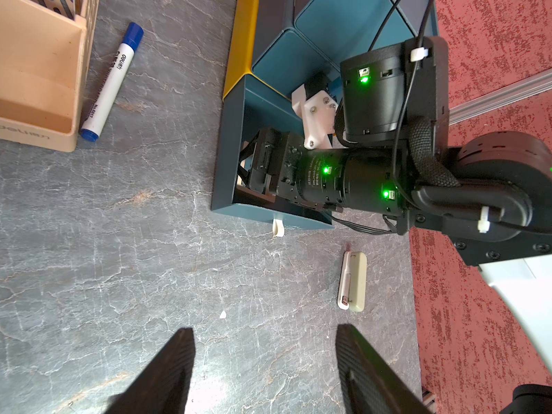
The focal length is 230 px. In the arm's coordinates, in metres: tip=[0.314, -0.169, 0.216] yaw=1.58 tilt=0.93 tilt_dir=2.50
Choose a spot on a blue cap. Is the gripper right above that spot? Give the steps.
Blue cap: at (134, 35)
Going straight down, the gripper lands at: (146, 290)
Offset right in the image ≈ -0.046 m
Offset up in the image ≈ 0.268 m
Image right, in the arm's axes = (cos(yaw), sin(yaw)) = (cos(1.58), sin(1.58)) = (-0.009, 1.000)
Image up, in the arm's axes = (-sin(yaw), cos(yaw)) = (-1.000, -0.009)
Move = offset right × image right + offset up × image up = -0.046 × (-0.009, 1.000) + 0.268 × (-1.000, -0.009) = (-0.268, -0.048) m
Goal = tip + move = (0.314, -0.169) + (-0.268, -0.048) = (0.046, -0.217) m
Distance to move = √((-0.268)² + (-0.048)²) = 0.272 m
Lined up (within 0.02 m)? 0.272 ≥ 0.02, so no
